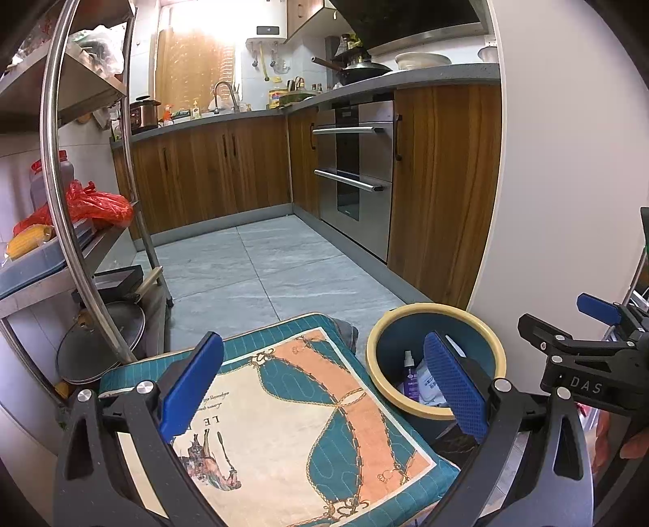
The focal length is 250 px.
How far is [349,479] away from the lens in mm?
227

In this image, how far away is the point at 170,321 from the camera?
2.738 ft

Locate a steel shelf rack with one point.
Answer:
[103,247]

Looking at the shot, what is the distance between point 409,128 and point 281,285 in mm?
772

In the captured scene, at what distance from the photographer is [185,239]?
5.069 ft

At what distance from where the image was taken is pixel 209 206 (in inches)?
60.60

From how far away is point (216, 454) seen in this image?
0.25m

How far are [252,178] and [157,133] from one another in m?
0.75

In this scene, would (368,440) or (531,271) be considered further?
(531,271)

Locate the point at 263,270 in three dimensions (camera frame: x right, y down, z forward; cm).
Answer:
(-27.4, 2.4, 115.5)

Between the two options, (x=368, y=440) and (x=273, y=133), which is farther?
(x=273, y=133)

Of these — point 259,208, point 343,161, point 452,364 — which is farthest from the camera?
point 259,208

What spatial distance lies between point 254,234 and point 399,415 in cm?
142.5

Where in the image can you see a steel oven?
(353,170)

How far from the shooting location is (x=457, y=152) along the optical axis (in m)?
0.52

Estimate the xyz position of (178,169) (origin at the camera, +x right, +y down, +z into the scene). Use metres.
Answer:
(-0.923, -0.620, 1.331)

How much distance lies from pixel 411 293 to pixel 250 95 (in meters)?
1.96

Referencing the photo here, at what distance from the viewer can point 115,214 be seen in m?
0.43

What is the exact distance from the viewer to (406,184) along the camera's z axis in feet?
2.37
